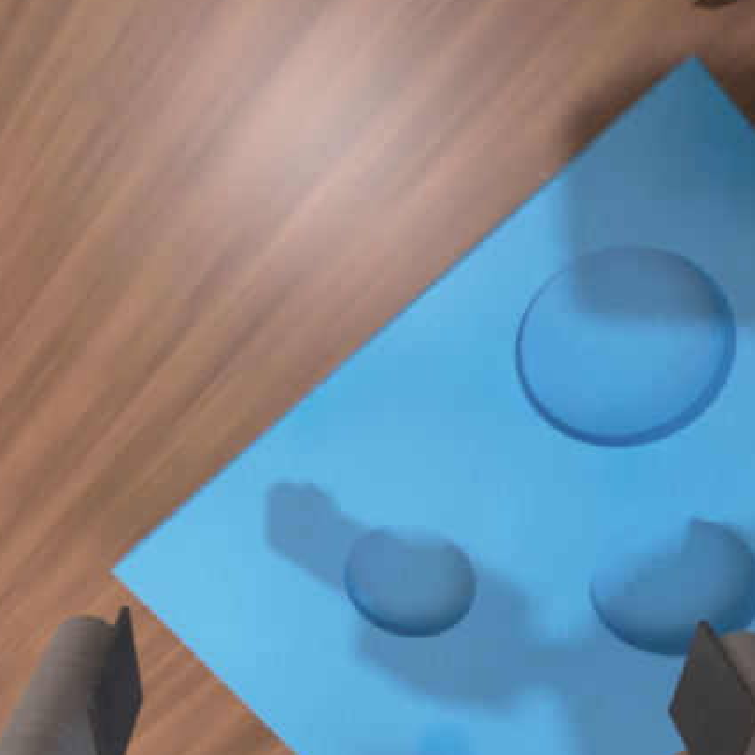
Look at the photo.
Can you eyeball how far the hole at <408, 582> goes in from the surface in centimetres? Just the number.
0.3
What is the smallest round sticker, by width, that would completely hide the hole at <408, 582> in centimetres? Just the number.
2.8
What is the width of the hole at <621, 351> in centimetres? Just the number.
3.6
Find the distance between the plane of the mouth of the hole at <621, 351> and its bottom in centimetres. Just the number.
0.6
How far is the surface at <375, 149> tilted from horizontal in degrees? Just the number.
0
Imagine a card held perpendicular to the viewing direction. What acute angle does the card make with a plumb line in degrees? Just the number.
71
